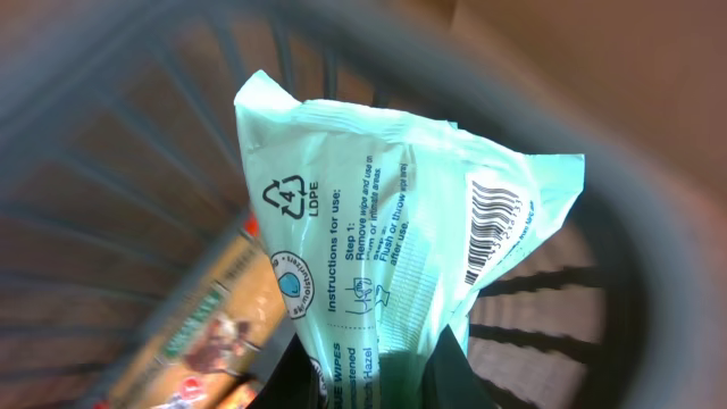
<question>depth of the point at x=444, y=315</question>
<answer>0.072 m</answer>
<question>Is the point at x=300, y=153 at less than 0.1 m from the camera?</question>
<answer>yes</answer>
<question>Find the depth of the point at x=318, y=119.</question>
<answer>0.084 m</answer>
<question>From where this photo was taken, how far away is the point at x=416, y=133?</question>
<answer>0.084 m</answer>
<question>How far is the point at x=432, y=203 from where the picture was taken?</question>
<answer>0.076 m</answer>
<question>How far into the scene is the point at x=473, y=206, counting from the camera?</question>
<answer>0.080 m</answer>
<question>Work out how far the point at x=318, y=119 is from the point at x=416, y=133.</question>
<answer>0.022 m</answer>
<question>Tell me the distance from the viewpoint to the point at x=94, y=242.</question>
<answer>0.242 m</answer>
